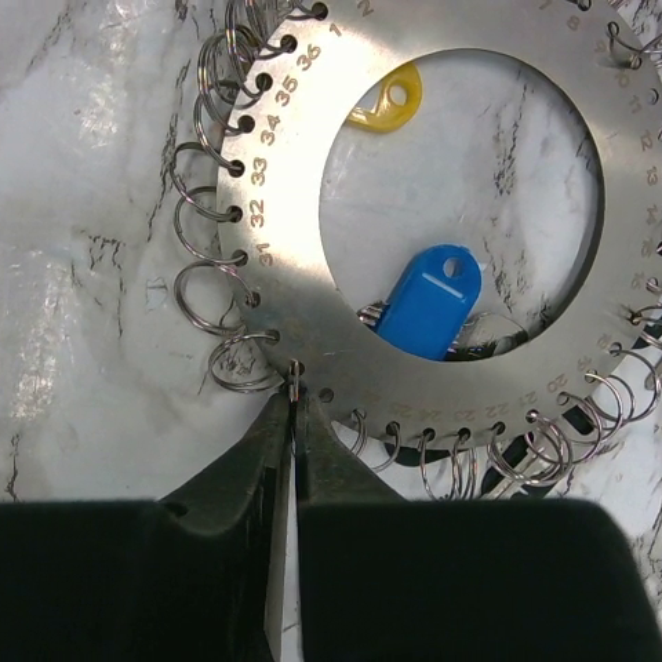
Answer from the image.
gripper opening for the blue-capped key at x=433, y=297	2.2 cm.
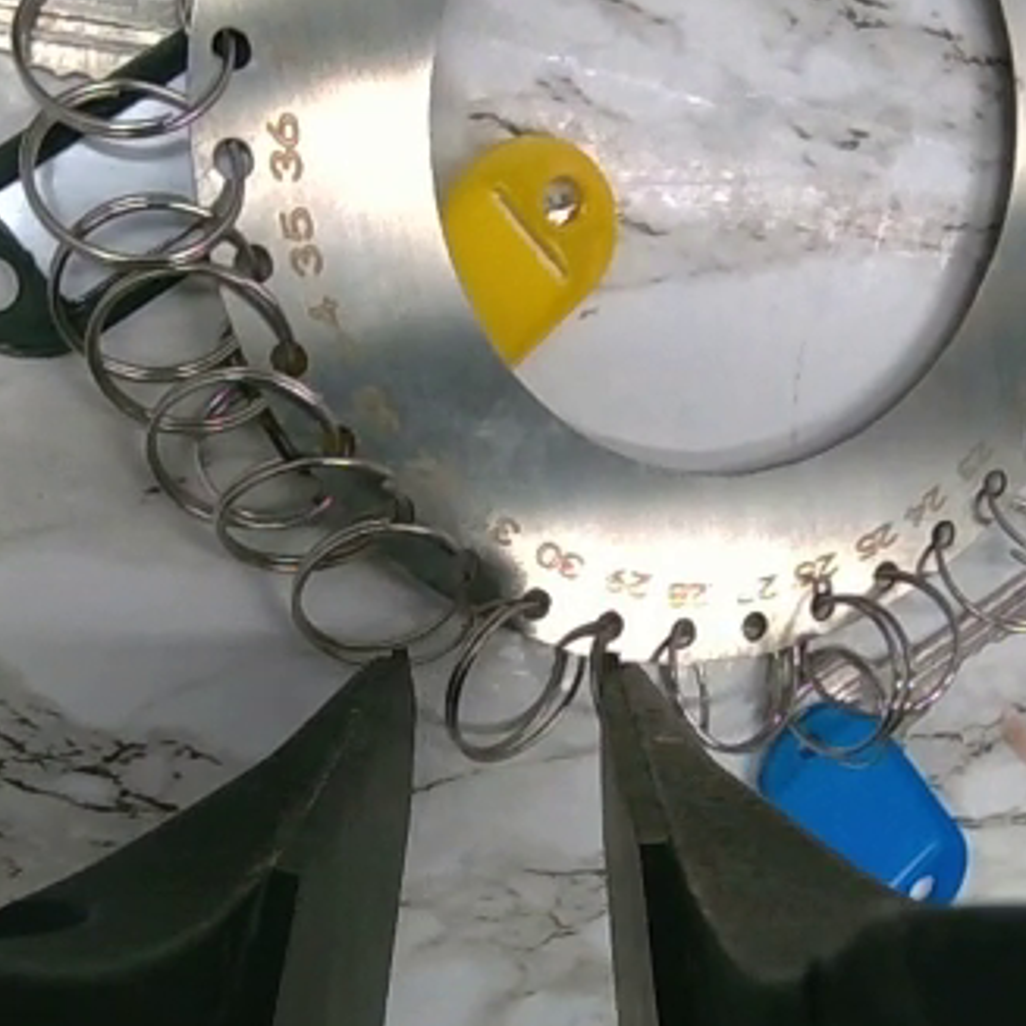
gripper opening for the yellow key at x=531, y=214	2.3 cm.
